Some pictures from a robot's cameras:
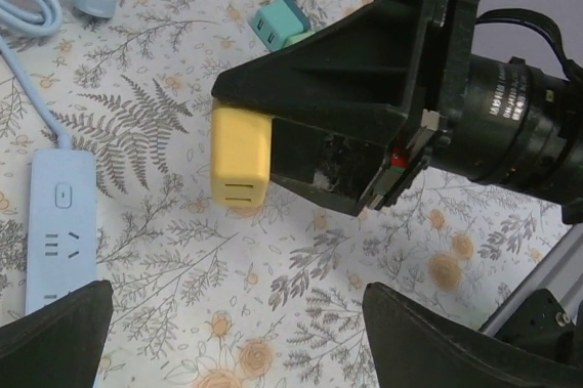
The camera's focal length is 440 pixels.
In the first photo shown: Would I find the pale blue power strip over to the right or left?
Left.
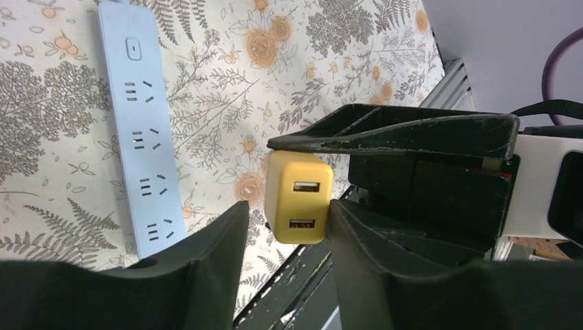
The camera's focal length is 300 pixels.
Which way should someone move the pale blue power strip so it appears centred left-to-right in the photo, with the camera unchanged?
Right.
